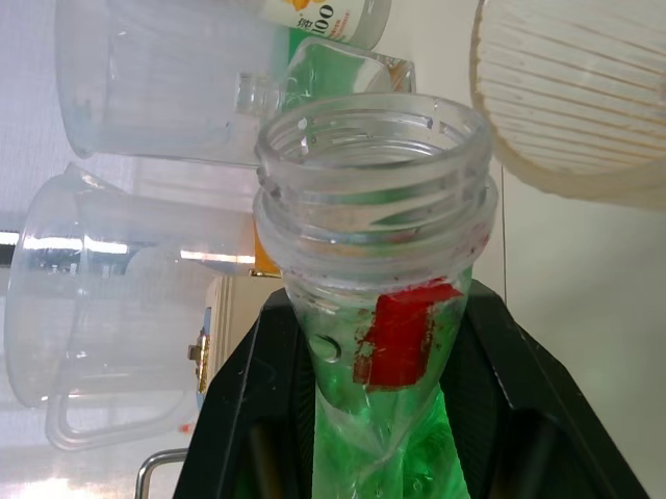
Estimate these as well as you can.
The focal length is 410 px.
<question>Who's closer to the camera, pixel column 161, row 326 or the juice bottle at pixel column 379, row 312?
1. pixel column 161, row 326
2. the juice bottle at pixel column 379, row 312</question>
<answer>2</answer>
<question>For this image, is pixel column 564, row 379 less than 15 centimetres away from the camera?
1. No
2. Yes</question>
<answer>2</answer>
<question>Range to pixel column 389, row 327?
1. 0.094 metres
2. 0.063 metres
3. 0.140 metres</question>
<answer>2</answer>
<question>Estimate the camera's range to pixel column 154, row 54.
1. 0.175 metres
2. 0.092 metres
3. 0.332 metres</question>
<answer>3</answer>
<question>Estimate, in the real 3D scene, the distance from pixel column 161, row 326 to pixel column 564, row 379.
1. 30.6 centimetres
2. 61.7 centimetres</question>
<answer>1</answer>
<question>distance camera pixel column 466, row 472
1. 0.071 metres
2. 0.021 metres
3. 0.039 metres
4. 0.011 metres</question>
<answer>1</answer>
